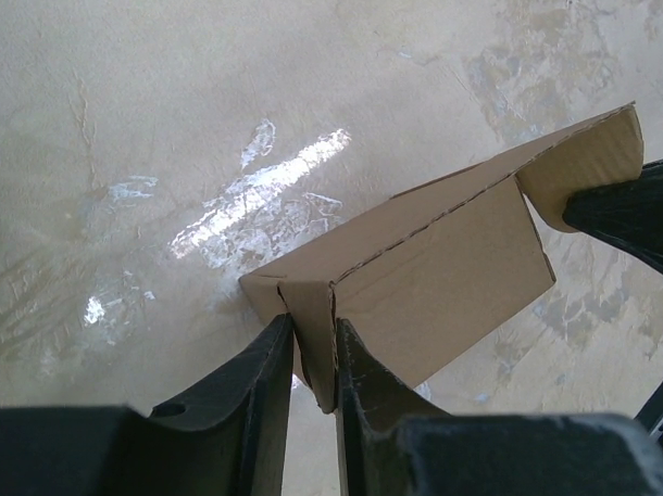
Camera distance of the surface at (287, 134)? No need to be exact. 255 mm
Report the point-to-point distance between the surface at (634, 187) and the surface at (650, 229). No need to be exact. 15 mm
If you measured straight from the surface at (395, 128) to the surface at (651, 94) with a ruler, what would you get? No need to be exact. 244 mm
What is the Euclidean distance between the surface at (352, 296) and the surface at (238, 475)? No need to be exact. 88 mm
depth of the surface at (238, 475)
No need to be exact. 65 mm
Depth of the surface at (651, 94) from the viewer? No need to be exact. 350 mm
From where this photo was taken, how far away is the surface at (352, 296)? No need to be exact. 148 mm
